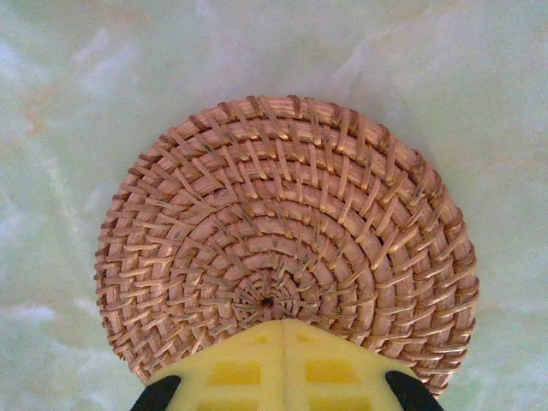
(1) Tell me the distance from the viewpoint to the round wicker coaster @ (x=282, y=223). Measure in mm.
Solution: 84 millimetres
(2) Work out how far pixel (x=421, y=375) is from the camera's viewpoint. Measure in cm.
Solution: 8.9 centimetres
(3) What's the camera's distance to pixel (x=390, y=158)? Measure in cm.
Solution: 7.8 centimetres
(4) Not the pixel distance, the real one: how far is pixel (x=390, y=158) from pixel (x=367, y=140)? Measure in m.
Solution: 0.007 metres
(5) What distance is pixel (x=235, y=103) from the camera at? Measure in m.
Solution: 0.082 metres
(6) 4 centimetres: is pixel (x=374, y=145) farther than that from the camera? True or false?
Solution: true
